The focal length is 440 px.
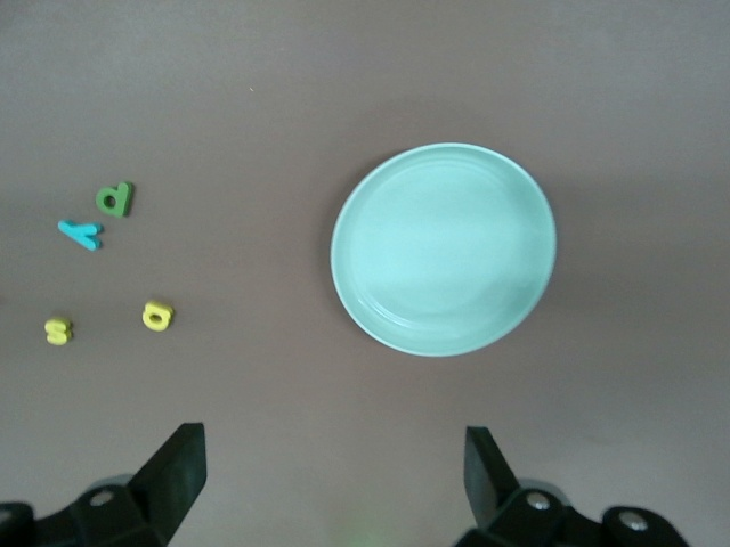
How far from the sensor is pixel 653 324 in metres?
0.448

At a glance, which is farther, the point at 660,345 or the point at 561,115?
the point at 660,345

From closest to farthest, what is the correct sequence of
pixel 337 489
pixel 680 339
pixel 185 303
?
1. pixel 185 303
2. pixel 680 339
3. pixel 337 489

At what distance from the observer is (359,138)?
37.4 centimetres

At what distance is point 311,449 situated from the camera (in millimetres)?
494

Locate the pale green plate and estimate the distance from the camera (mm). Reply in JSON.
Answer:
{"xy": [444, 248], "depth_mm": 408}

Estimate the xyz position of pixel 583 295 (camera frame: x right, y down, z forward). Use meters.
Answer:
(0.213, 0.020, 0.434)

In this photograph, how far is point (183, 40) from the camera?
343 millimetres

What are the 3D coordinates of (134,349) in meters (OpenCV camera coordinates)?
(-0.235, 0.075, 0.442)

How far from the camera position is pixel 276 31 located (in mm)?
343

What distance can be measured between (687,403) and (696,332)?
0.301 feet

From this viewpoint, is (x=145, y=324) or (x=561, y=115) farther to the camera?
(x=145, y=324)

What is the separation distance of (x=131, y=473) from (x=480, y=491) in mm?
508

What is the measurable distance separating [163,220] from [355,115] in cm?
19.4

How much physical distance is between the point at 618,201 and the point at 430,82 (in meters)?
0.204

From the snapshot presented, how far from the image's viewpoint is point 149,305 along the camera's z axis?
41.7 centimetres

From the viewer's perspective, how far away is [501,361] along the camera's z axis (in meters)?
0.459

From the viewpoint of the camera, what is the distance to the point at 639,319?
0.446m
